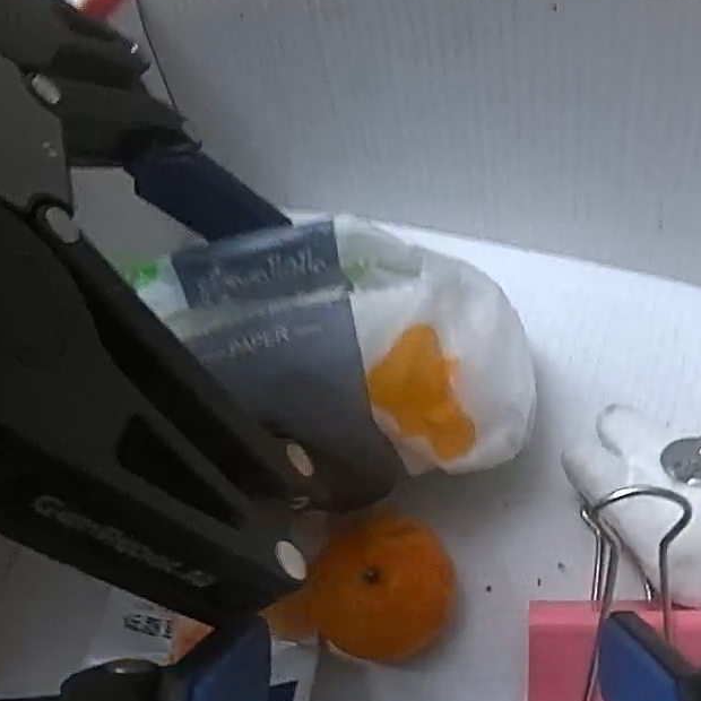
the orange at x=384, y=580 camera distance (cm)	19.6
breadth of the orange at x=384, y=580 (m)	0.036
